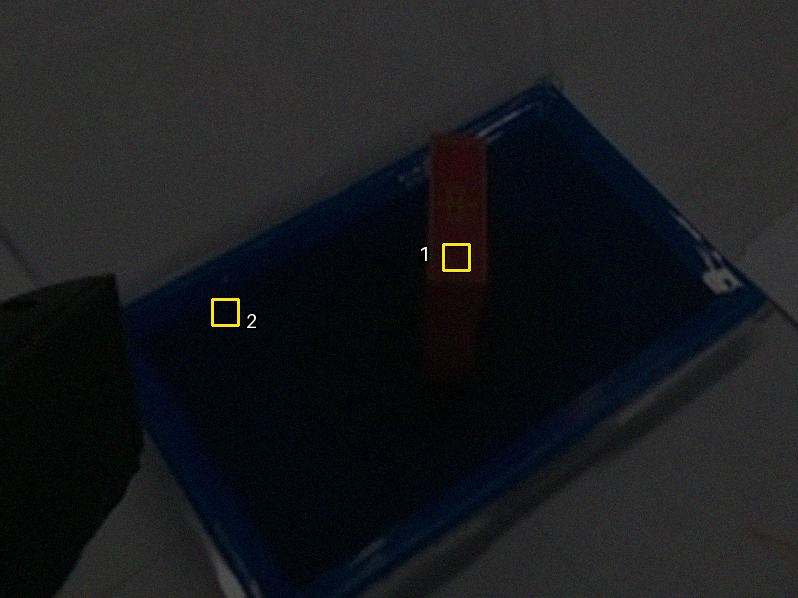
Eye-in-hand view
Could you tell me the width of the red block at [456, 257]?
The physical width of the red block at [456, 257] comes out to 1.1 cm.
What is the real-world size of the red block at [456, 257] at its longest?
The true length of the red block at [456, 257], not its pixel size, is 5.1 cm.
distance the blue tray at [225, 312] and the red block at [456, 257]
The 3D distance between the blue tray at [225, 312] and the red block at [456, 257] comes to 6.8 cm.
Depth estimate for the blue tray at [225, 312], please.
The camera is separated from the blue tray at [225, 312] by 17.1 cm.
